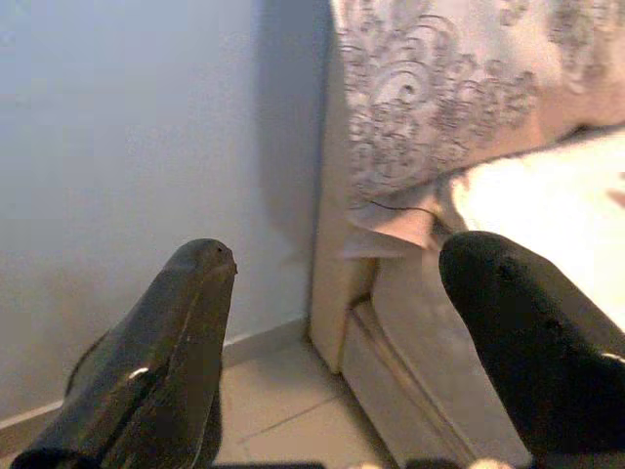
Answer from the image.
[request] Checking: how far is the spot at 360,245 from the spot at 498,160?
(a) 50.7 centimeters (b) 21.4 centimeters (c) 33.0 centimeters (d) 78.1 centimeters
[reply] (b) 21.4 centimeters
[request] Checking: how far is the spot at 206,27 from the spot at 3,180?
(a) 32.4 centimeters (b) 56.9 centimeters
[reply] (a) 32.4 centimeters
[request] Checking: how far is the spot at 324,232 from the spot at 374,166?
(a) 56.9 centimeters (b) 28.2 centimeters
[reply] (b) 28.2 centimeters
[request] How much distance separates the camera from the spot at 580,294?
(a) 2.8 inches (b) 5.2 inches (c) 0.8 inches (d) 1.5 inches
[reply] (a) 2.8 inches
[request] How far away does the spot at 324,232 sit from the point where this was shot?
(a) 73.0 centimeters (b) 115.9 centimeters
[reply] (a) 73.0 centimeters
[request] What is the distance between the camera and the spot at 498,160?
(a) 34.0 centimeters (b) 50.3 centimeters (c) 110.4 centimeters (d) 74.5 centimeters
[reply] (b) 50.3 centimeters
